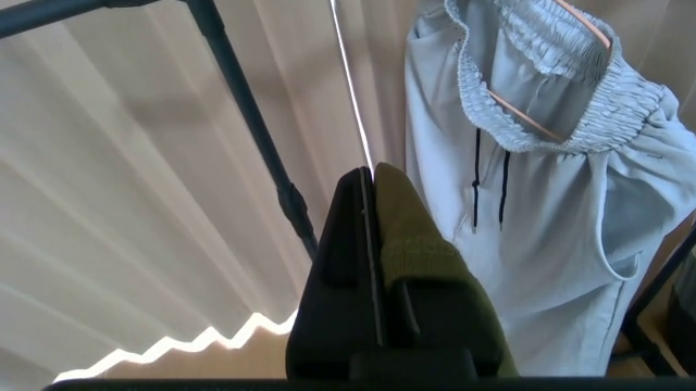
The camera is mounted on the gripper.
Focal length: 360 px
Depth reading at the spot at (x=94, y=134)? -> 68.2 cm.
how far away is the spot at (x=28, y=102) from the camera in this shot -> 62.2 cm.
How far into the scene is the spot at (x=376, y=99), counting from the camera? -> 66.3 cm.
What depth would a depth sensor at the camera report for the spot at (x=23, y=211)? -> 78.2 cm.
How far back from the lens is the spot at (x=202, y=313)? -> 118.4 cm.
